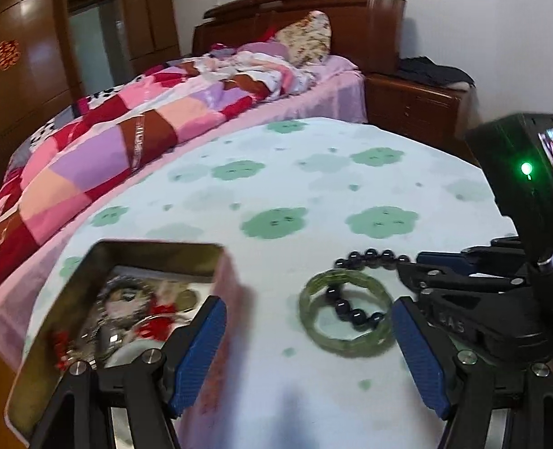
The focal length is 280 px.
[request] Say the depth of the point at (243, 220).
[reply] around 286 mm
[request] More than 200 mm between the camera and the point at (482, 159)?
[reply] no
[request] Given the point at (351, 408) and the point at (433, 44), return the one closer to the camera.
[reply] the point at (351, 408)
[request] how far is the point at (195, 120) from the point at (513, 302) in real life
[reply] around 956 mm
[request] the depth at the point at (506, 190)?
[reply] around 76 mm
